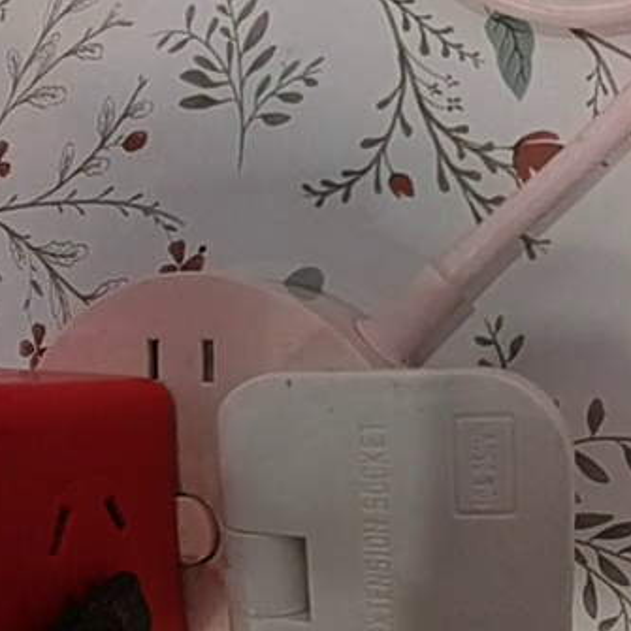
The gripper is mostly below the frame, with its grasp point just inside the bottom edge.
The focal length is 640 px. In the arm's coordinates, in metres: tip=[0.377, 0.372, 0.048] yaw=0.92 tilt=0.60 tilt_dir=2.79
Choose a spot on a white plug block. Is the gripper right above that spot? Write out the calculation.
White plug block: pixel (398, 501)
Going straight down, the gripper lands at: (419, 612)
Offset right in the picture: about -0.001 m
Offset up in the picture: about 0.021 m
Picture right, in the arm's axes = (cos(yaw), sin(yaw)) = (cos(0.92), sin(0.92)) = (0.606, 0.796)
Picture up, in the arm's axes = (-sin(yaw), cos(yaw)) = (-0.796, 0.606)
Move = offset right * picture right + offset up * picture up = -0.001 * (0.606, 0.796) + 0.021 * (-0.796, 0.606) = (-0.017, 0.012) m
Target = tip + move = (0.377, 0.372) + (-0.017, 0.012) = (0.360, 0.384) m
Length of the move = sqrt((-0.017)^2 + 0.012^2) = 0.021 m
Lined up (within 0.02 m)? 0.021 >= 0.02, so no
